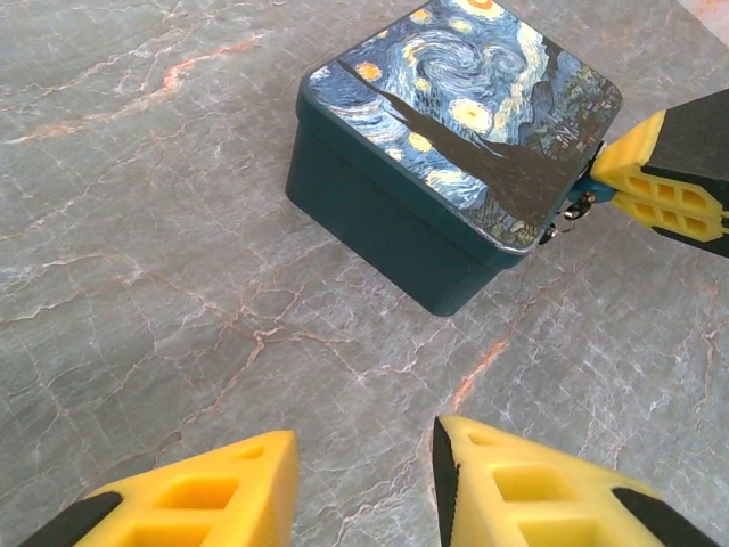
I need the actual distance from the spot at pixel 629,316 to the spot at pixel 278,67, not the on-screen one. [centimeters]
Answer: 28.9cm.
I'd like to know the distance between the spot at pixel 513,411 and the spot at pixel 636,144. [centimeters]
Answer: 14.4cm.
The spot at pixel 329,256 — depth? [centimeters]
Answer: 24.9cm.
